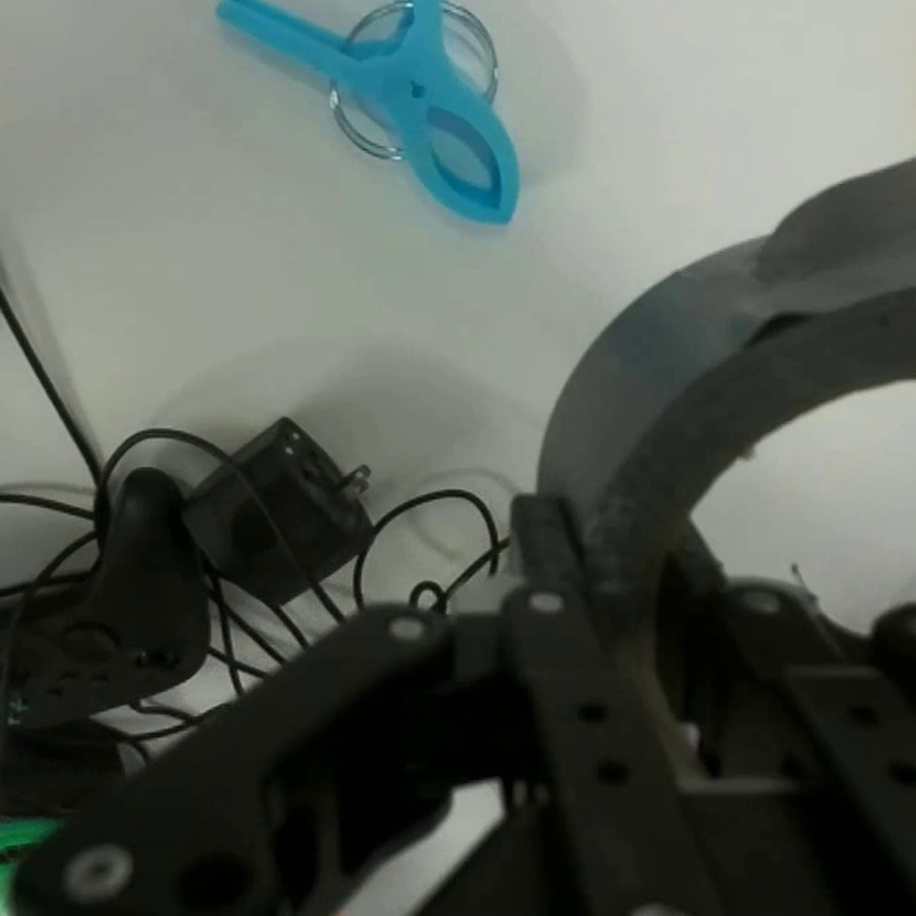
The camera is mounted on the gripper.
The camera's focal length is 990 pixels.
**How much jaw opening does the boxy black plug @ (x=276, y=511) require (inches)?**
2.7 inches

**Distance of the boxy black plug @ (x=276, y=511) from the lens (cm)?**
38.8 centimeters

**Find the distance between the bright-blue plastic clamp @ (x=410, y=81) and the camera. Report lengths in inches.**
12.9 inches

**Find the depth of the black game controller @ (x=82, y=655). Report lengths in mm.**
423 millimeters

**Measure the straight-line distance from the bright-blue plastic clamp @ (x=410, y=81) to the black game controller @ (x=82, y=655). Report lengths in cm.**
27.2 centimeters

